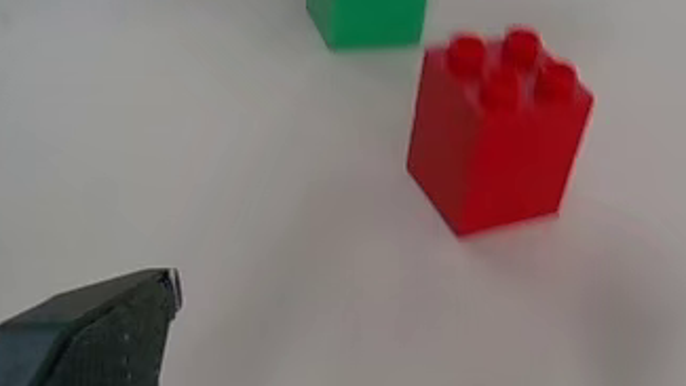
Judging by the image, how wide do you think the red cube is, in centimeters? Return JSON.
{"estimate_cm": 4}
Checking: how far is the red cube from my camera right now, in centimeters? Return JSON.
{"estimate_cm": 19}
